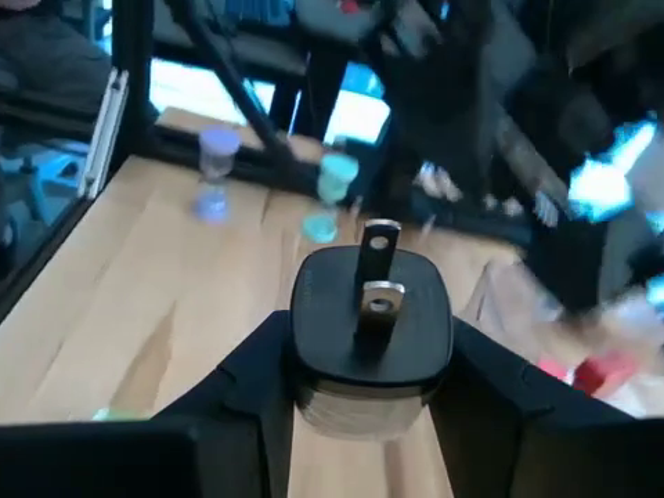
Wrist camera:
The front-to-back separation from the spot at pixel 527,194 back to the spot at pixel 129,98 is 330 mm.
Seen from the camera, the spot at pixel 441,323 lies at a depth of 86 mm.
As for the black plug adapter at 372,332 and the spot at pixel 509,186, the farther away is the spot at pixel 509,186.
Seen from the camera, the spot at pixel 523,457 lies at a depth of 61 mm.
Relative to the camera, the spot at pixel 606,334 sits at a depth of 532 mm.
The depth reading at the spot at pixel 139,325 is 382 mm.
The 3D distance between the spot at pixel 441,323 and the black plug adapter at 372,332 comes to 14 mm.
